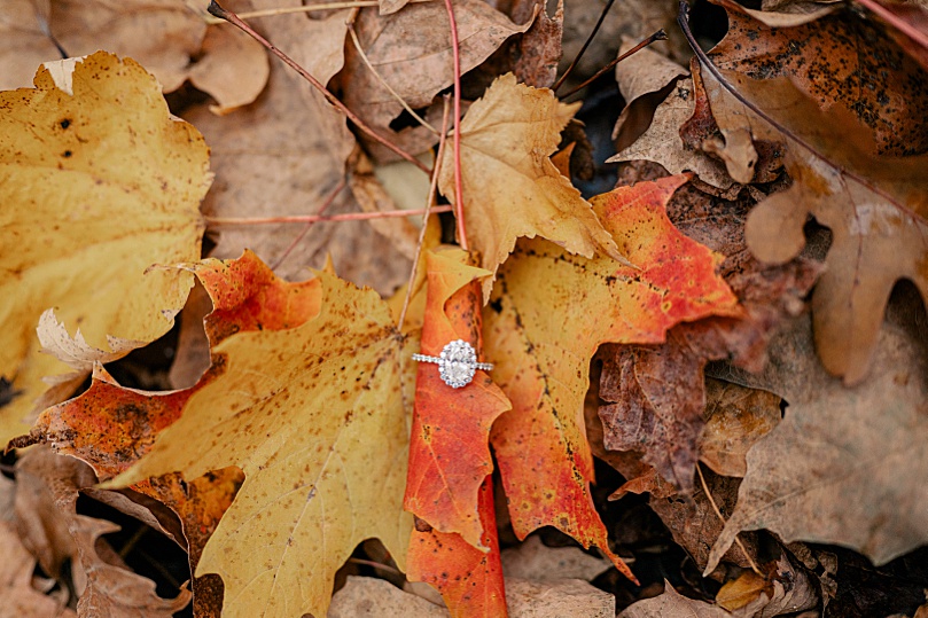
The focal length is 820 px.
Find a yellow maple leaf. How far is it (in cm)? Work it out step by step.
Location: (519, 177)
Opposite edges: (489, 87), (571, 252)
Size in pixels = √((571 − 489)² + (252 − 87)²) = 184 px
True size ≈ 4.1 cm
Depth = focal length × true size ÷ size in pixels = 820 × 4.1 ÷ 184 = 18.3 cm
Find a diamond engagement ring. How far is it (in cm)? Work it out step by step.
Location: (455, 364)
Opposite edges: (413, 357), (492, 367)
Size in pixels = √((492 − 413)² + (367 − 357)²) = 80 px
True size ≈ 1.7 cm
Depth = focal length × true size ÷ size in pixels = 820 × 1.7 ÷ 80 = 17.4 cm
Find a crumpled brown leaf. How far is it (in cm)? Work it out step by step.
Location: (680, 362)
Opposite edges: (639, 450), (751, 200)
Size in pixels = √((751 − 639)² + (450 − 200)²) = 274 px
True size ≈ 5.7 cm
Depth = focal length × true size ÷ size in pixels = 820 × 5.7 ÷ 274 = 17.1 cm
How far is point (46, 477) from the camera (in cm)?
21.2
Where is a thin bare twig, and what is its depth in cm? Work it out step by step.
Location: (319, 218)
Opposite edges: (207, 223), (450, 211)
Size in pixels = √((450 − 207)² + (223 − 211)²) = 243 px
True size ≈ 6.3 cm
Depth = focal length × true size ÷ size in pixels = 820 × 6.3 ÷ 243 = 21.3 cm
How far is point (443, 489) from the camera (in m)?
0.173
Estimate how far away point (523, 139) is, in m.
0.182
